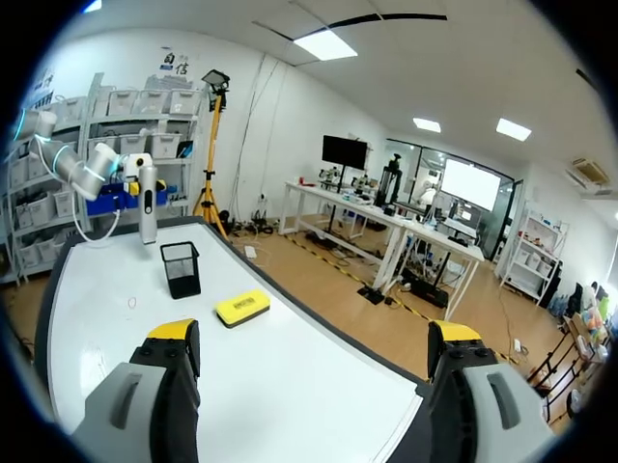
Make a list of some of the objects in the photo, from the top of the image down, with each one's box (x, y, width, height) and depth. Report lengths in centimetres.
- yellow tripod: [193, 95, 36, 145], 170.8 cm
- black monitor: [323, 135, 45, 35], 240.3 cm
- white display screen: [441, 159, 59, 52], 142.5 cm
- white workbench: [384, 219, 101, 101], 124.4 cm
- black mesh pen holder: [160, 241, 41, 58], 32.6 cm
- yellow whiteboard eraser: [215, 289, 54, 39], 34.4 cm

